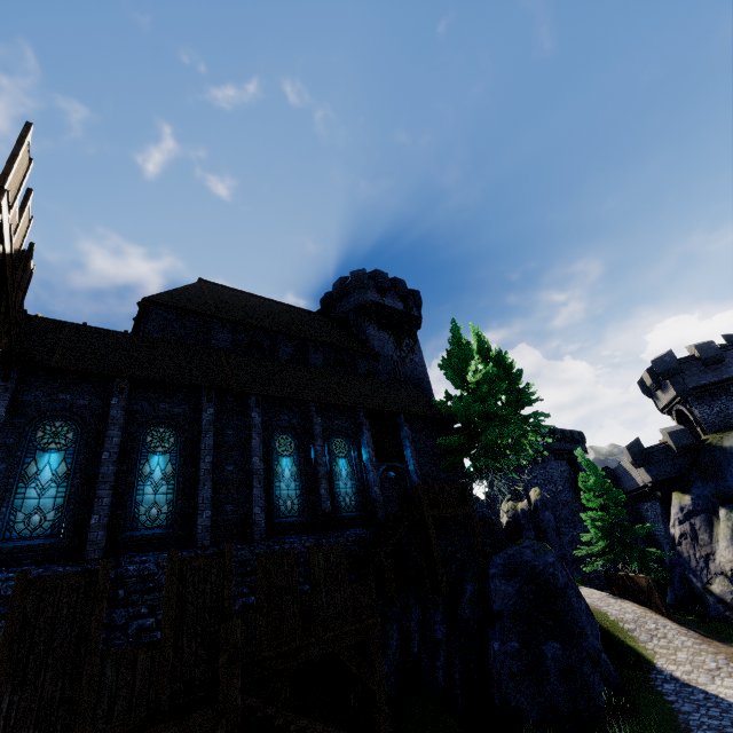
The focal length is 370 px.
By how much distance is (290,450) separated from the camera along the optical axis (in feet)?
54.3

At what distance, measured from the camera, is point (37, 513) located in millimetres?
10672

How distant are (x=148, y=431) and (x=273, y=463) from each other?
495 centimetres

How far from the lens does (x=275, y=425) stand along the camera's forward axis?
16.6m

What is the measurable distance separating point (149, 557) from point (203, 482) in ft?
8.79

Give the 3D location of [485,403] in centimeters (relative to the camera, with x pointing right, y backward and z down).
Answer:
(643, -1988, 202)

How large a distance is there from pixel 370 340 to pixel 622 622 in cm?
2298

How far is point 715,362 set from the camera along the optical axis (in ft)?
93.9

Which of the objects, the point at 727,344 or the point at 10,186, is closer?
the point at 10,186

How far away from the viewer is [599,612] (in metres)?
21.8

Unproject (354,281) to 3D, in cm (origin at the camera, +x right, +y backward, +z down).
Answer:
(-100, -3033, -706)

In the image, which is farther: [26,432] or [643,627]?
[643,627]

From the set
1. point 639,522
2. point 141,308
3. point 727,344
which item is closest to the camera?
point 141,308

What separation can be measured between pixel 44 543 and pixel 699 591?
34438 mm

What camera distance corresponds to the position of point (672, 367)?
29.4 meters

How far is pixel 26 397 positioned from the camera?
1172cm

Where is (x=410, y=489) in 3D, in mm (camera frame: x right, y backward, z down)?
(2342, -19469, 6540)

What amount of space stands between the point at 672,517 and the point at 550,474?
17546 mm

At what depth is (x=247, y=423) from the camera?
15.9 metres

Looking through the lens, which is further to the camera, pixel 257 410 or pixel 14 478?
pixel 257 410

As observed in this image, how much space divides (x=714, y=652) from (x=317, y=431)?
20.7 meters

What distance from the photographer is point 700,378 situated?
28859 mm

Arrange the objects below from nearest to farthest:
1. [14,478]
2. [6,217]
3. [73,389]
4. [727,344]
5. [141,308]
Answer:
[6,217] < [14,478] < [73,389] < [141,308] < [727,344]
